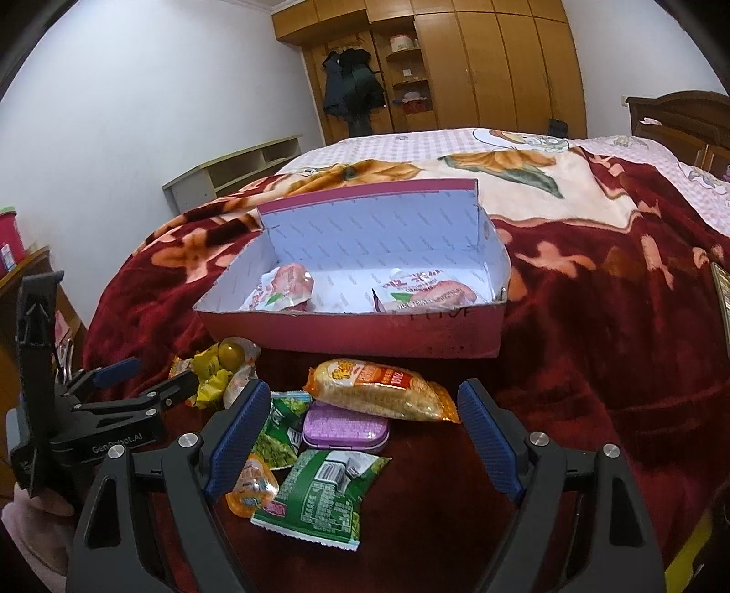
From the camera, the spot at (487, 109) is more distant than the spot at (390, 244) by 1665 millimeters.
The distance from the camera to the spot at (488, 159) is 599 millimeters.
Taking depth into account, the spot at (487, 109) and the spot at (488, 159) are 2215 millimeters apart.
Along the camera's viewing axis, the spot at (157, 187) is 1192 millimeters out.
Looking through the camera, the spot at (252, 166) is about 1586 millimeters away.
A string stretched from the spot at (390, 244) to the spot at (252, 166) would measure 1706 millimeters.
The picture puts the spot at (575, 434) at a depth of 121 millimeters.
